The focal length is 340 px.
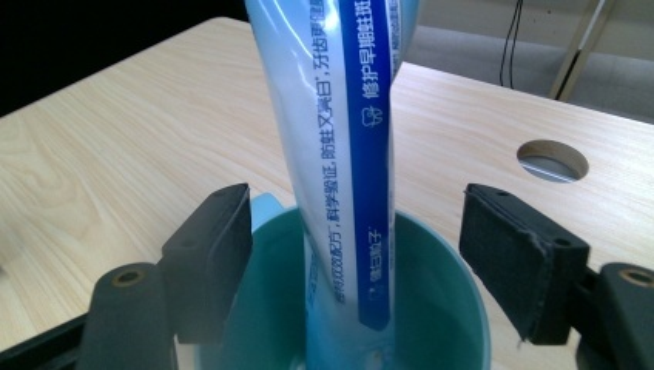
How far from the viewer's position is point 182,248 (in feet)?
0.217

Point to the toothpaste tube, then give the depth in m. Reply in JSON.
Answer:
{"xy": [347, 154], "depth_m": 0.081}

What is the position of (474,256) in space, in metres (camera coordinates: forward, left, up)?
(0.095, -0.042, -0.020)

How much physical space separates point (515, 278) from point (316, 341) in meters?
0.066

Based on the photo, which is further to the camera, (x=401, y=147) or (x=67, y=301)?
(x=401, y=147)

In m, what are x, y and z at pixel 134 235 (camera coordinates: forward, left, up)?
(0.264, 0.151, -0.040)

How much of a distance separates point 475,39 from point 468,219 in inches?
58.19

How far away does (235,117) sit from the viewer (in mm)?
359

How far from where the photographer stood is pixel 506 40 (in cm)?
124.5

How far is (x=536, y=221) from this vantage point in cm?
7.6

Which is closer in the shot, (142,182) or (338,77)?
(338,77)

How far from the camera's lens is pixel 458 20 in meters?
1.318

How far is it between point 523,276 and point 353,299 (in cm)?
4.2

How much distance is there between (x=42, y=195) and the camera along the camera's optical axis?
31.1cm

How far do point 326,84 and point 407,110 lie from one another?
0.271 meters

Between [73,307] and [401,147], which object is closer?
[73,307]

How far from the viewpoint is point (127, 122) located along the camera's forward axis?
38.2 centimetres

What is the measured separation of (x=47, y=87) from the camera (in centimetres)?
64.7
